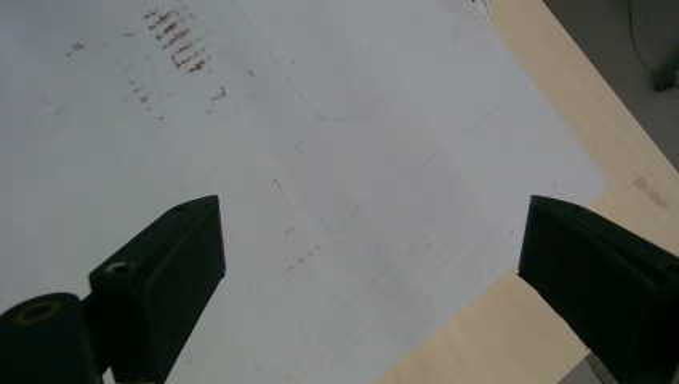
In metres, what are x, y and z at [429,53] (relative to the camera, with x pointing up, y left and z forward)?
(0.134, -0.088, 0.337)

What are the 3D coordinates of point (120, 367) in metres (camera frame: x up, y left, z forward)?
(-0.033, 0.041, 0.064)

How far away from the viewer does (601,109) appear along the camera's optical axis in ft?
1.205

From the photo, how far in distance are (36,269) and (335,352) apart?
248 mm

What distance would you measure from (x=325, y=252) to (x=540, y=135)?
0.236 meters

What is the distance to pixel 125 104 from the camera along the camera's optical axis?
0.981 feet

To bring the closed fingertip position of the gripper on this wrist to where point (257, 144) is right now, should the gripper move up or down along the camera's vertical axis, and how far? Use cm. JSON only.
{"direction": "up", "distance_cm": 4.8}

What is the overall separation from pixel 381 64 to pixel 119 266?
30.9 centimetres

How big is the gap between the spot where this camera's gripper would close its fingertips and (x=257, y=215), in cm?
20.1

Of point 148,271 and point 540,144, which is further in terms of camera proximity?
point 540,144

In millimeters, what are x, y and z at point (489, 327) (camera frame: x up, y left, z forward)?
(-122, -135, 312)

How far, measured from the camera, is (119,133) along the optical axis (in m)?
0.295

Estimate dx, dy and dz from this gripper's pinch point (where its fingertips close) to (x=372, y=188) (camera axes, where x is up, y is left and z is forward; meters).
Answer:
(0.010, -0.021, 0.198)

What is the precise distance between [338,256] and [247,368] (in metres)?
0.115

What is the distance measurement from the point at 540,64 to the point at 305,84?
24.9 centimetres

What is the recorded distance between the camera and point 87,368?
4.8cm

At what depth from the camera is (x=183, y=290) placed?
74 millimetres

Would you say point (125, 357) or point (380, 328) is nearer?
point (125, 357)

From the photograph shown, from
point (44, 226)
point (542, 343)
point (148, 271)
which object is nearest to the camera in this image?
point (148, 271)

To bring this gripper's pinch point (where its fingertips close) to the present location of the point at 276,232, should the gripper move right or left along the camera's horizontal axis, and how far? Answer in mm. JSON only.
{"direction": "left", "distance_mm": 62}

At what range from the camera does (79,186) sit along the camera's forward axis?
286mm

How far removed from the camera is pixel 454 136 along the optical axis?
32.6 centimetres

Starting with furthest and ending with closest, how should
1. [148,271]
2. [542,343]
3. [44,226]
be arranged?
1. [542,343]
2. [44,226]
3. [148,271]

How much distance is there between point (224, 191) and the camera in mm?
297

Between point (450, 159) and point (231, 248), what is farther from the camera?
point (450, 159)

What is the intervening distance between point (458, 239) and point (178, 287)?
27.9 centimetres

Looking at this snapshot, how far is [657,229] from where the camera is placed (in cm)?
35.1
